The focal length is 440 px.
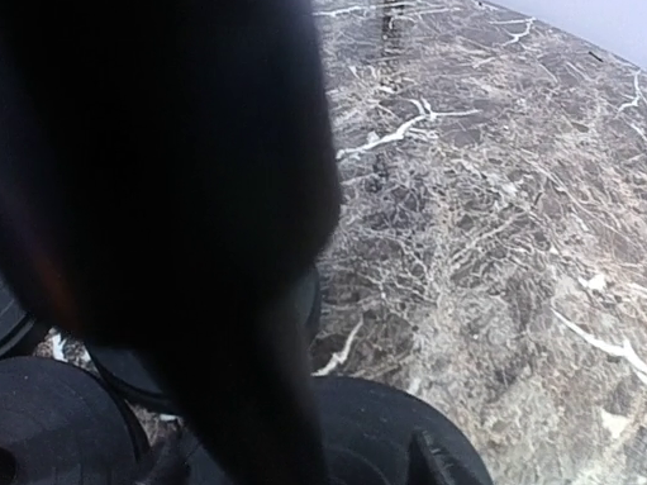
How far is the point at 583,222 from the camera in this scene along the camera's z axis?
234 millimetres

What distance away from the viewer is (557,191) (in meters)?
0.253

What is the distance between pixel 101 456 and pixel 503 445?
0.481 feet

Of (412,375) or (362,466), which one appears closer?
(362,466)

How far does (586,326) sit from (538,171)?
0.121 metres

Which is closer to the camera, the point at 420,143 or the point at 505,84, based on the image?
the point at 420,143

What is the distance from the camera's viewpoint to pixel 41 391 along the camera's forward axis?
5.23 inches

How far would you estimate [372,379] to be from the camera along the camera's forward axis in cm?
16.7

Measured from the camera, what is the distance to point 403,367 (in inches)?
6.73

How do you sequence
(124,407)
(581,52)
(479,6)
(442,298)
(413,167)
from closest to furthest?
(124,407), (442,298), (413,167), (581,52), (479,6)

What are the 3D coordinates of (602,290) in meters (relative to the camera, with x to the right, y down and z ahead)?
(0.149, 0.026, 0.199)

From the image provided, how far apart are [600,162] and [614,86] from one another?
192 millimetres

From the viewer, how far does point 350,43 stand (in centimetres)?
40.1

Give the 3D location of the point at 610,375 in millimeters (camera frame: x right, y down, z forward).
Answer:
(134, 61, 165)

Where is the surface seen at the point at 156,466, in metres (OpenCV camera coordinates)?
(-0.033, 0.046, 0.076)

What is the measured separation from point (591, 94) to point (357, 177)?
0.294 m

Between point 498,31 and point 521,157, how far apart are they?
0.946ft

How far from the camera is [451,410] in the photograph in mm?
158

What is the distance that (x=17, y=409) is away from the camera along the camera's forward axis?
12.5 cm

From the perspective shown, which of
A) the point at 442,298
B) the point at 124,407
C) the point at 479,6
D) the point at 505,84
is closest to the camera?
the point at 124,407

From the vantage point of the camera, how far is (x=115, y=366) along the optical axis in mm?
149

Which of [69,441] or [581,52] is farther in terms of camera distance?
[581,52]

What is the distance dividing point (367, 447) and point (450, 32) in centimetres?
45.6
